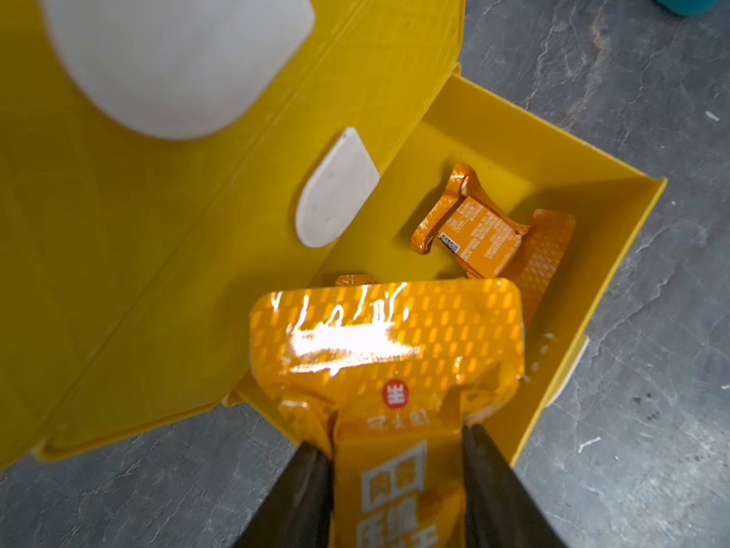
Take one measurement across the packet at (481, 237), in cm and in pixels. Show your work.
True span ≈ 7.7 cm
Endpoints: (429, 211), (553, 273)
Apparent span = √((553 - 429)² + (273 - 211)²) = 139 px
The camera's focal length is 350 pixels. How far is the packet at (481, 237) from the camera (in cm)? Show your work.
Distance = focal length · true span / apparent span = 350 · 7.7 / 139 = 19.4 cm
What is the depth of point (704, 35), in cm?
23.9
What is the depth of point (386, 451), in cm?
7.8
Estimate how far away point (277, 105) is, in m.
0.083
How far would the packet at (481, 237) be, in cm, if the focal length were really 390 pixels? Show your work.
Distance = focal length · true span / apparent span = 390 · 7.7 / 139 = 21.6 cm
